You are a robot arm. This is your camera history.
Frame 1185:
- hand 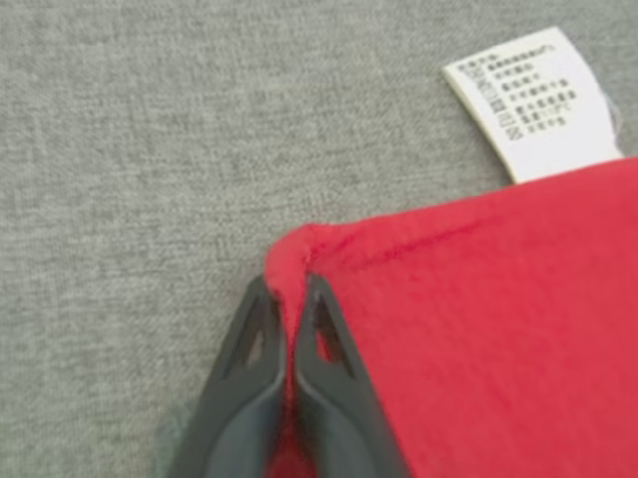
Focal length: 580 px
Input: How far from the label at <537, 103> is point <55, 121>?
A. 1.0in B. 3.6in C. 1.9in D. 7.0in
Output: B
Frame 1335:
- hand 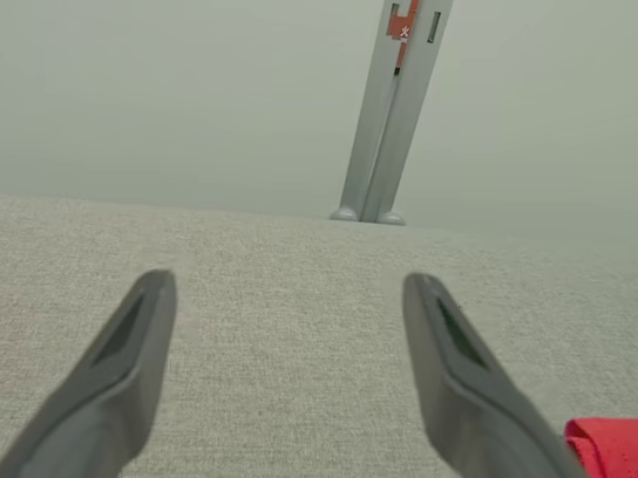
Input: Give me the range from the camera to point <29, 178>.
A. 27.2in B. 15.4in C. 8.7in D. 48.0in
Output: A
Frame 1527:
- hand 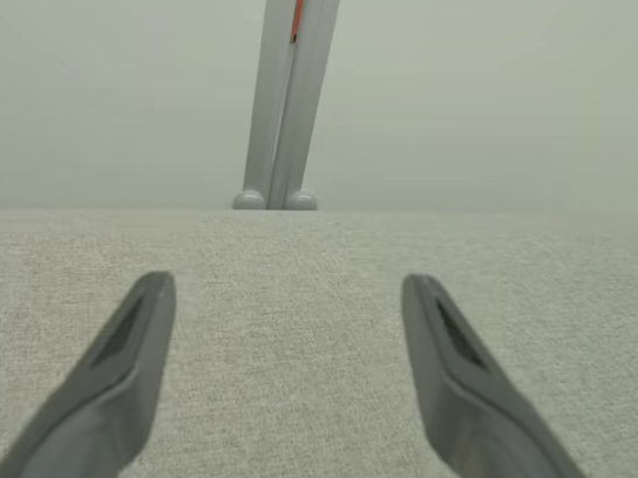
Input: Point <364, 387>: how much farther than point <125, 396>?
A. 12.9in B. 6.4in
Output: B
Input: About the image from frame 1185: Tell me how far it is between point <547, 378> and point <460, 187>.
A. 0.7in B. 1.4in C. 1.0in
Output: B
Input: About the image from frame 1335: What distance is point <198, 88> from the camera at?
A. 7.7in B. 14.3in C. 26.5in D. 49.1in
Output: C
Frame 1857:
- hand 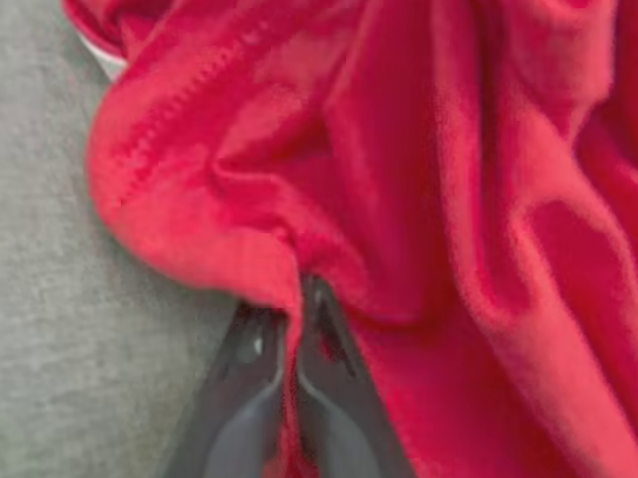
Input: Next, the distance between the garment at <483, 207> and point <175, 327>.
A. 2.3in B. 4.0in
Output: A
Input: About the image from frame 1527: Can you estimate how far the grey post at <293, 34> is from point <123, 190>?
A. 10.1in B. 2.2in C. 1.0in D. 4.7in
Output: A
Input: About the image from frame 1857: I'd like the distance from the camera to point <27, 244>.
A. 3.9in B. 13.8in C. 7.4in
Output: A
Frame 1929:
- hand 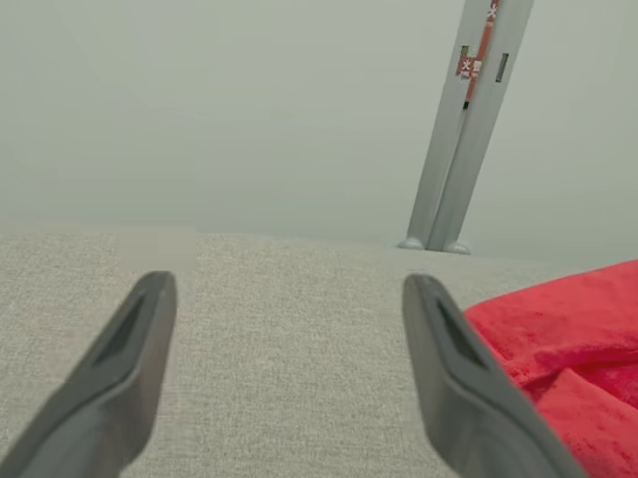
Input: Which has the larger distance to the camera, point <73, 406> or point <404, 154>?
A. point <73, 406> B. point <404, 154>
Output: B
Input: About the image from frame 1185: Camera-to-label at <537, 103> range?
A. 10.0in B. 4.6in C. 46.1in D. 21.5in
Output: B
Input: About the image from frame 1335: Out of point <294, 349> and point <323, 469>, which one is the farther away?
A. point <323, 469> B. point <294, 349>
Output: B
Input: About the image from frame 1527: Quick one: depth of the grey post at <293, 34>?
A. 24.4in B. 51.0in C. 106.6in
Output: A
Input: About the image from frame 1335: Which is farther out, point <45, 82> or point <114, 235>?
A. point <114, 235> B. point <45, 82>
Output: B
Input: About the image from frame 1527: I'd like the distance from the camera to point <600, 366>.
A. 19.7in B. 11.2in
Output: B
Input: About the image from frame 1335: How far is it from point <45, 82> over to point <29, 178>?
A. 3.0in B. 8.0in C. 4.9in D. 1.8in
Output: C
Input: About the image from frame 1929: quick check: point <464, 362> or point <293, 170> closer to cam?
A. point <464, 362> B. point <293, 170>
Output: A
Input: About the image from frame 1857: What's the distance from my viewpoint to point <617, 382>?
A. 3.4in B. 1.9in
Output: A
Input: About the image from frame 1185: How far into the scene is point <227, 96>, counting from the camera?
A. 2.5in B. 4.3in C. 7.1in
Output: B
